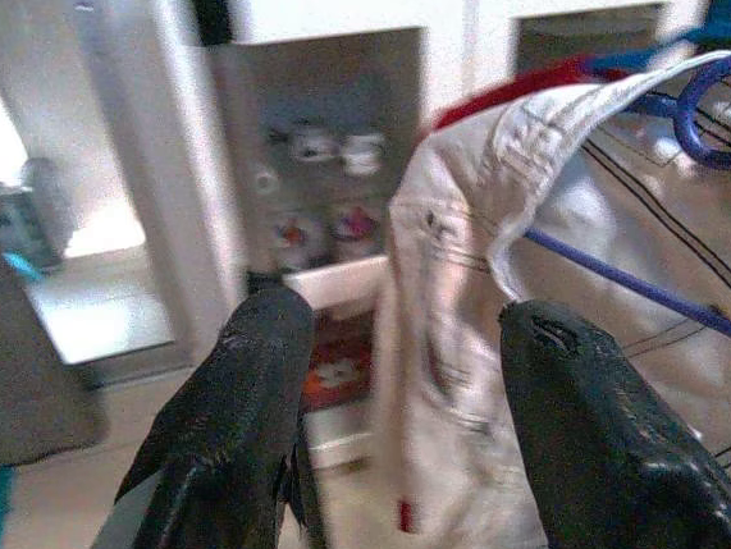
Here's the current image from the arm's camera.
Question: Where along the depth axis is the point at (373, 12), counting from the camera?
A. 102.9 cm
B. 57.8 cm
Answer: B. 57.8 cm

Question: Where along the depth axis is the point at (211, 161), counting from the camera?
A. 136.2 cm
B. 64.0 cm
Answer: B. 64.0 cm

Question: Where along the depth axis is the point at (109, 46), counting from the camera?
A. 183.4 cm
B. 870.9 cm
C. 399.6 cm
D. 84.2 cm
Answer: D. 84.2 cm

